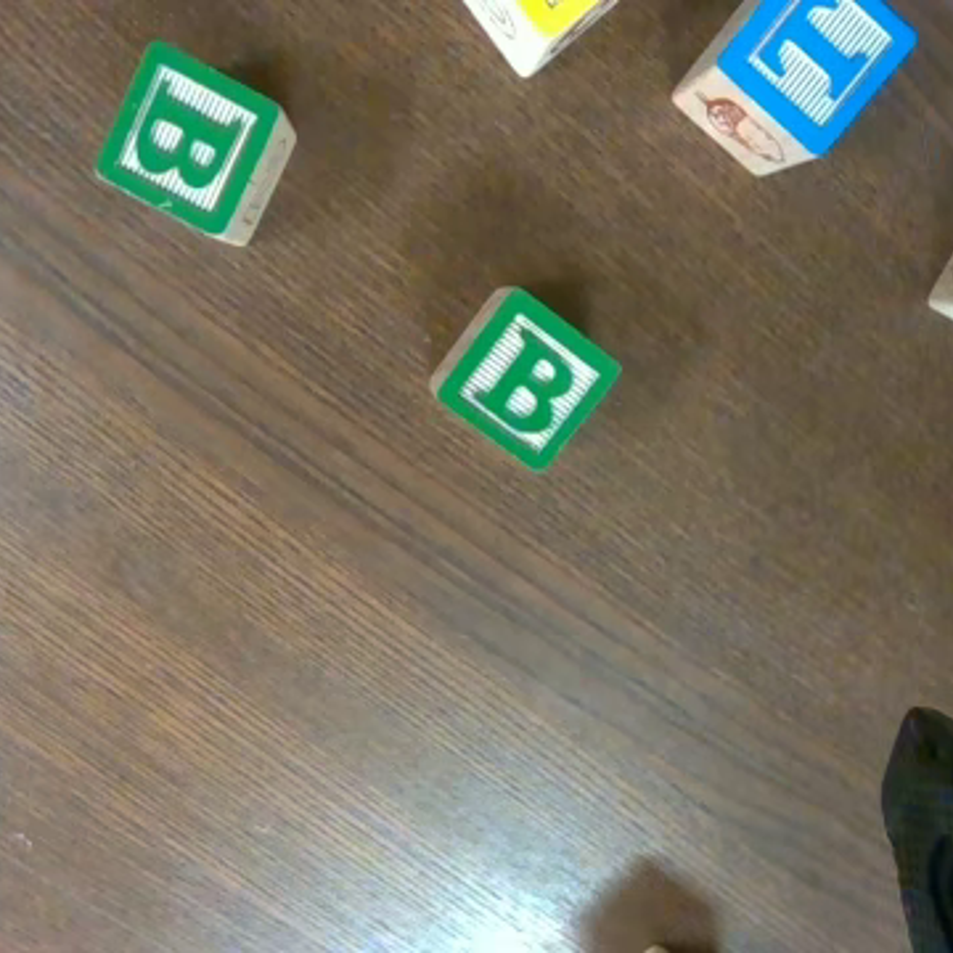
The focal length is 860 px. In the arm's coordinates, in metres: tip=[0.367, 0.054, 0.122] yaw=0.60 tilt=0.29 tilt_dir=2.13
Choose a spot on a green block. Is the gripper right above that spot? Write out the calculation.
Green block: pixel (525, 379)
Where the gripper would land: (400, 522)
Offset right in the image ≈ 0.027 m
Offset up in the image ≈ 0.039 m
Image right, in the arm's axes = (cos(yaw), sin(yaw)) = (cos(0.60), sin(0.60)) = (0.825, 0.565)
Image up, in the arm's axes = (-sin(yaw), cos(yaw)) = (-0.565, 0.825)
Move = offset right × image right + offset up × image up = 0.027 × (0.825, 0.565) + 0.039 × (-0.565, 0.825) = (0.000, 0.047) m
Target = tip + move = (0.367, 0.054) + (0.000, 0.047) = (0.367, 0.101) m
Length of the move = √(0.000² + 0.047²) = 0.047 m
Lined up (within 0.02 m)? 0.047 ≥ 0.02, so no
